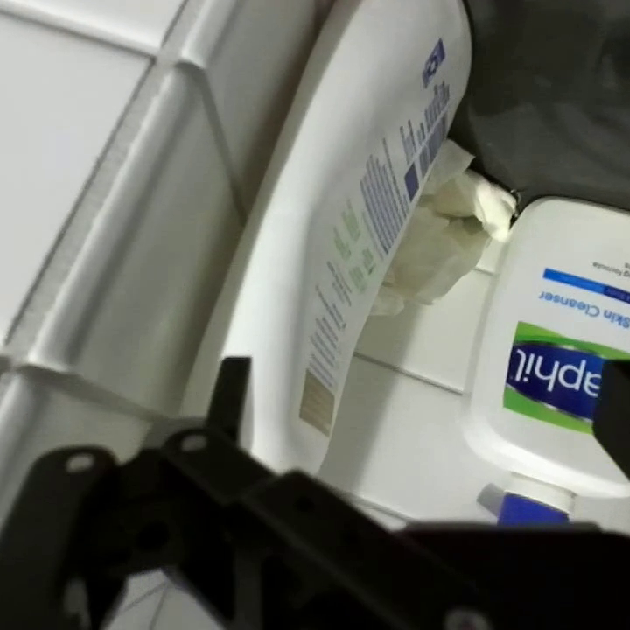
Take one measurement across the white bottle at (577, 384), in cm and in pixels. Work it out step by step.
True size ≈ 13.0 cm
Endpoints: (550, 484), (626, 212)
Apparent size = √((626 - 550)² + (484 - 212)²) = 282 px
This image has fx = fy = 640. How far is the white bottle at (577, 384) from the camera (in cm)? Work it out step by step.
Distance from the camera = focal length × true size / apparent size = 640 × 13.0 / 282 = 29.5 cm
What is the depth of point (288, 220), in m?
0.187
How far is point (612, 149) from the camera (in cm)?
26.8
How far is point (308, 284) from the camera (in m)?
0.193
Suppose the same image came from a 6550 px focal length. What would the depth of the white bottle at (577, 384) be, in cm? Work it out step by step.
Distance from the camera = focal length × true size / apparent size = 6550 × 13.0 / 282 = 302.0 cm
